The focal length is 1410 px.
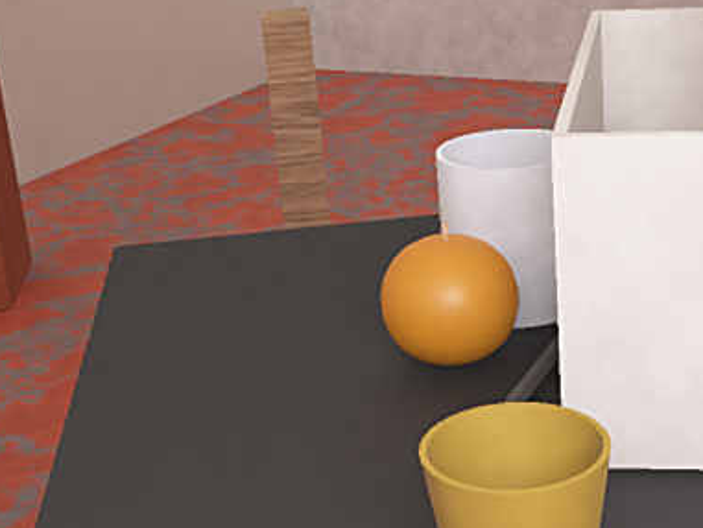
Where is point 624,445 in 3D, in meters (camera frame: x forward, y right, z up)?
(0.688, 0.134, -0.089)

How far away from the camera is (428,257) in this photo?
80.0 cm

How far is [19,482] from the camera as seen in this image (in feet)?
7.726

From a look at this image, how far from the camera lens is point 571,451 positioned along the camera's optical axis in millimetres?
593

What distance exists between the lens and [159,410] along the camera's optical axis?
0.810 m

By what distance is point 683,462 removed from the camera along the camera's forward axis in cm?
68.4

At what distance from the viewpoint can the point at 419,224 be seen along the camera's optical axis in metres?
1.074

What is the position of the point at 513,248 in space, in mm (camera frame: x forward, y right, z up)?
(855, 99, 10)

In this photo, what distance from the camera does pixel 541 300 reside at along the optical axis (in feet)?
2.847

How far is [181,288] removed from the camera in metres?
0.989

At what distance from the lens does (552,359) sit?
807 millimetres
